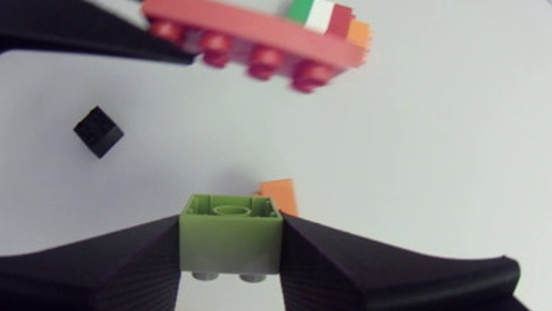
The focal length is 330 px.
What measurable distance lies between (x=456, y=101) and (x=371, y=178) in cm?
12.6

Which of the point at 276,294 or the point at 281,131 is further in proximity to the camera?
the point at 281,131

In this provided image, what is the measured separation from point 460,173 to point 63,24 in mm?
296

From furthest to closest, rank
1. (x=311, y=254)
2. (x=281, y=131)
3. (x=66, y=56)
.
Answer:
(x=66, y=56) → (x=281, y=131) → (x=311, y=254)

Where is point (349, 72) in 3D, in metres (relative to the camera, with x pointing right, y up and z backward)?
(0.069, 0.076, -0.299)

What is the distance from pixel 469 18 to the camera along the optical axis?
34.0 cm

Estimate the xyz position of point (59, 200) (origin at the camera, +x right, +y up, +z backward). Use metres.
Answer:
(-0.184, -0.042, -0.242)

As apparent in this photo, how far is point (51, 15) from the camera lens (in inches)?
2.54

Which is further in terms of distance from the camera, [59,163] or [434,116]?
[434,116]

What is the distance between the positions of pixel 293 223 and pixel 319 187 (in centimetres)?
16.6

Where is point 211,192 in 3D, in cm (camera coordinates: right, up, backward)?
(-4.9, -2.9, -25.1)

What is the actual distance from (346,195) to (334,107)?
0.255ft

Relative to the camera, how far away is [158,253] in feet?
0.242

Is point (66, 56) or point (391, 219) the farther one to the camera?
point (66, 56)

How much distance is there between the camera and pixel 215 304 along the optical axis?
0.219 m

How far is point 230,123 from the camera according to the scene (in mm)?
275

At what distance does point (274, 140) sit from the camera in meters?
0.270

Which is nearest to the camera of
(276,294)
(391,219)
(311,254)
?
(311,254)

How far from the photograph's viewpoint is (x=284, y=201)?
0.609ft

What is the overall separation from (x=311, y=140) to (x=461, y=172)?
0.140 meters

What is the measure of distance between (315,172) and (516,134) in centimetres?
22.2

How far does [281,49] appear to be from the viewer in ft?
0.296

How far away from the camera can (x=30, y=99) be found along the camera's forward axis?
0.281 meters
